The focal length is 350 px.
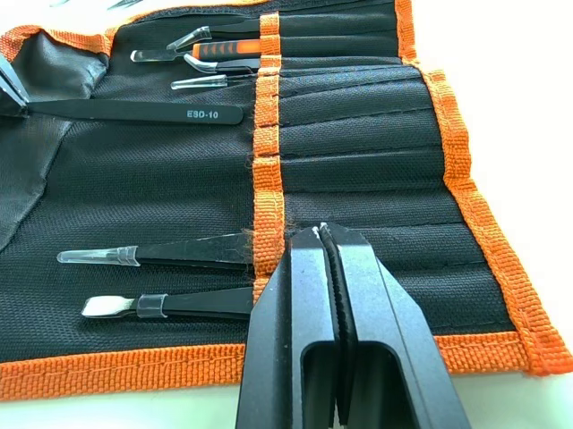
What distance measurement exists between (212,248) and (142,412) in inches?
1.82

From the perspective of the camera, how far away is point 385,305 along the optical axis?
0.213ft

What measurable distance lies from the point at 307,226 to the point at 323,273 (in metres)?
0.040

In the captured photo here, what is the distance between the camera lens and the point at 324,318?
62 mm

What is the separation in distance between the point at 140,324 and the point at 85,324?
16mm

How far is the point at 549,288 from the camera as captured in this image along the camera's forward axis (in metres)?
0.093

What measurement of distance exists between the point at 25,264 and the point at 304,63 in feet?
0.452

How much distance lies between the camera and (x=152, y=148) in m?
0.138

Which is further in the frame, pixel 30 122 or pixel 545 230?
pixel 30 122

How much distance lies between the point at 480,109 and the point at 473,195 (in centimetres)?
4.0

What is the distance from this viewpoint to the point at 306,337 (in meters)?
0.059

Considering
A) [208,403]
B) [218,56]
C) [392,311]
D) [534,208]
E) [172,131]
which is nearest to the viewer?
[392,311]

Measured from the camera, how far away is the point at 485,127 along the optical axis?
0.126m

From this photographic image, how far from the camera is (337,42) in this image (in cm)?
17.4

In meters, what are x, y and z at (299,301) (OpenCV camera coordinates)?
(0.003, 0.017, 0.065)

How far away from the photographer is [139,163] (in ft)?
0.442

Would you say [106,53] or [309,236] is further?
[106,53]

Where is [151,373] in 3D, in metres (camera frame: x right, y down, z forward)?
(-0.034, 0.042, 0.090)

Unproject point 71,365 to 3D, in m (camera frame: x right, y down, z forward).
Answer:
(-0.056, 0.041, 0.092)

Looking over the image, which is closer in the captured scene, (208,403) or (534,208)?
(208,403)

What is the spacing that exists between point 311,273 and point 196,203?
66 millimetres

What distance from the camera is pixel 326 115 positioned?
135mm

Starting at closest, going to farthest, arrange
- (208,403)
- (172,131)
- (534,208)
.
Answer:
(208,403) < (534,208) < (172,131)
